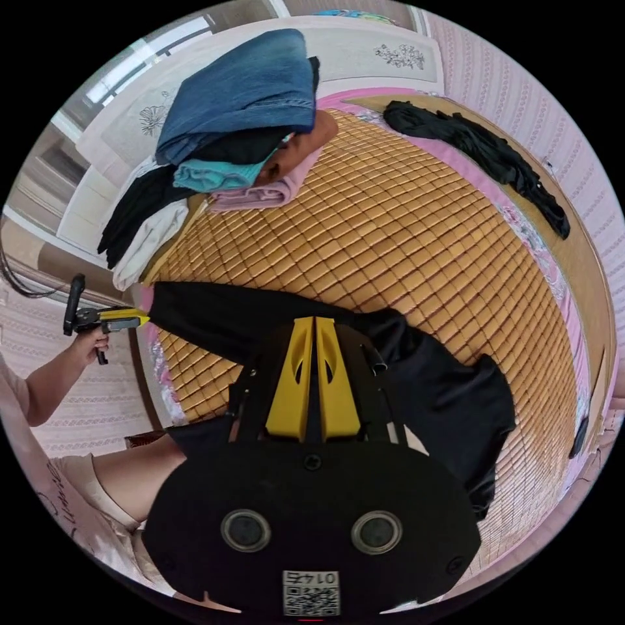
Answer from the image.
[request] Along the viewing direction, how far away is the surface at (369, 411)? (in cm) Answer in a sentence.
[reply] The depth is 6.2 centimetres.
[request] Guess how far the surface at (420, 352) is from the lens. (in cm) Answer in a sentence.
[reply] Its depth is about 26.0 centimetres.
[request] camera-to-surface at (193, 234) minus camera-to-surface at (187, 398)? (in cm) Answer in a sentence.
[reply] The surface at (193, 234) sits 9.8 centimetres further back.
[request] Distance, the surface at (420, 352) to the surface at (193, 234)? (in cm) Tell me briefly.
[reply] Around 62.2 centimetres.
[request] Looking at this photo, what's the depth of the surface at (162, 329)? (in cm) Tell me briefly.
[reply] Around 38.8 centimetres.
